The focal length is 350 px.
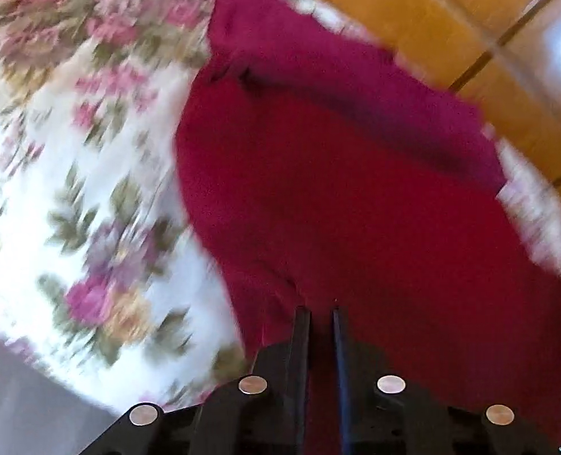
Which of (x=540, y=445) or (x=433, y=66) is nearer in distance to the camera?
(x=540, y=445)

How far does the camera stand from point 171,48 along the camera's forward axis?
250mm

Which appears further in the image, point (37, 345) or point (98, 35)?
point (98, 35)

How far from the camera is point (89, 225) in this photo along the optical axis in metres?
0.165

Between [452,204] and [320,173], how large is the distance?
0.126 m

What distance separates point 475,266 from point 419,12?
540 millimetres

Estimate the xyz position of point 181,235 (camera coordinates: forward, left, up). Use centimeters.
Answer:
(18.1, 5.2, -0.4)

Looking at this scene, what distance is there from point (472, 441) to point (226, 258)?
0.136 meters

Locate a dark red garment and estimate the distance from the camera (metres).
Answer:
(350, 204), 0.216 metres

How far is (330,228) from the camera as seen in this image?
198 mm

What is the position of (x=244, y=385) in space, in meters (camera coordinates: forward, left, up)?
(0.075, 0.009, -0.036)

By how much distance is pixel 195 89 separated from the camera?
0.217 meters

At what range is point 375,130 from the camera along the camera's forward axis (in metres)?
0.284

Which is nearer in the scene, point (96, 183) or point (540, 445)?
point (540, 445)

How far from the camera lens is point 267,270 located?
0.166 m

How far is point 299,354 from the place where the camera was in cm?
9.1

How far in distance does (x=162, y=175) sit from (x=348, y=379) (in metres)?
0.150

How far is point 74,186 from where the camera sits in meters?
0.165

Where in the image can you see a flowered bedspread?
(25,90)
